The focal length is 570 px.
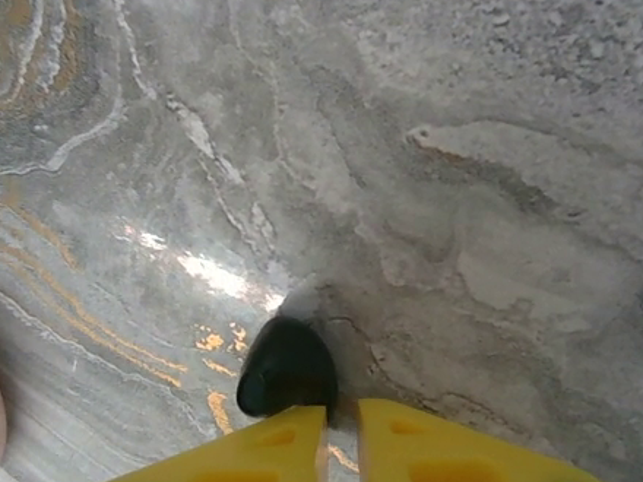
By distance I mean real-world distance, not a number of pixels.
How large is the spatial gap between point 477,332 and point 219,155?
0.05 m

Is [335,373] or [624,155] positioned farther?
[335,373]

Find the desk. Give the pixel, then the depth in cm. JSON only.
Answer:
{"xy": [523, 81], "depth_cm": 7.4}

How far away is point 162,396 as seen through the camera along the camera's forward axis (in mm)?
110

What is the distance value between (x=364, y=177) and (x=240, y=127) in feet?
0.07

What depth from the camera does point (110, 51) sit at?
0.09 meters

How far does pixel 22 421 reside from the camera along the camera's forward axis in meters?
0.12

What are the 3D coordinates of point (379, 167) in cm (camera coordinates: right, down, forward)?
(0.8, -1.1, 8.3)

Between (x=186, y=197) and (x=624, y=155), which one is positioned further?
(x=186, y=197)

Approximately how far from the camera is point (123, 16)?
0.09m

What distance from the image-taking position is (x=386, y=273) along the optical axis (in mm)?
88

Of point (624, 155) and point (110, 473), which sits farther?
point (110, 473)

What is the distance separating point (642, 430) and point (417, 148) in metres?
0.05

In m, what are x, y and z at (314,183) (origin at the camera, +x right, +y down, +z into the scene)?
(-0.001, -0.009, 0.087)

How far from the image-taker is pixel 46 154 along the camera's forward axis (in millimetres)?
99

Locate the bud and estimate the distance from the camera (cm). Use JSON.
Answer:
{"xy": [287, 368], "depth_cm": 9.2}

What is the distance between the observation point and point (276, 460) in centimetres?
7.3

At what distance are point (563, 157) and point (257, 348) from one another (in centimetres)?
5.6

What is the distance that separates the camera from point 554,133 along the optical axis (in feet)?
0.25
